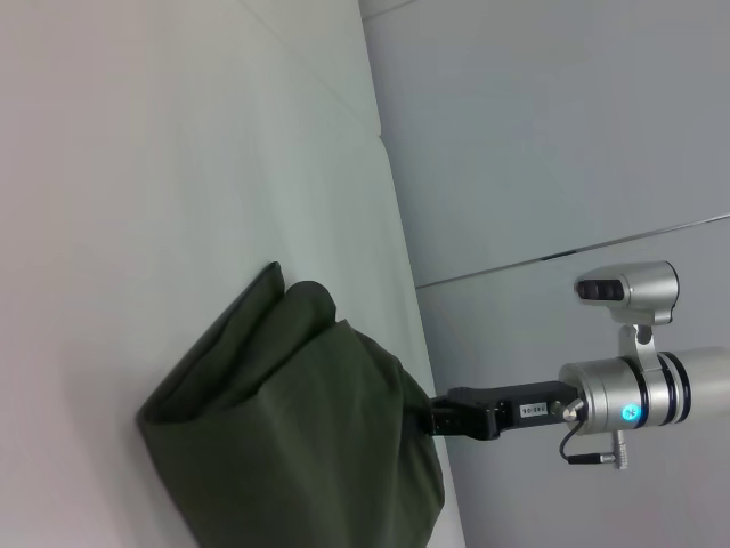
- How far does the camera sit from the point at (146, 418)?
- The point at (146, 418) sits about 12.8 in away.
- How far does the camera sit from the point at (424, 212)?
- The point at (424, 212) sits about 36.5 in away.
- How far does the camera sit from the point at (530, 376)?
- The point at (530, 376) sits about 34.1 in away.
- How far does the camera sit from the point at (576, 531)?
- The point at (576, 531) sits about 32.8 in away.
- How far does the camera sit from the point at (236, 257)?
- The point at (236, 257) sits about 17.8 in away.
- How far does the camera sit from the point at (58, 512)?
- The point at (58, 512) sits about 10.5 in away.
